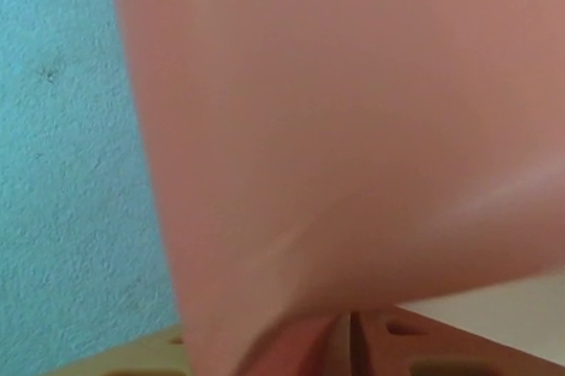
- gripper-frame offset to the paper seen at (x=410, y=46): Right 2.4 centimetres, up 3.6 centimetres, forward 4.5 centimetres.
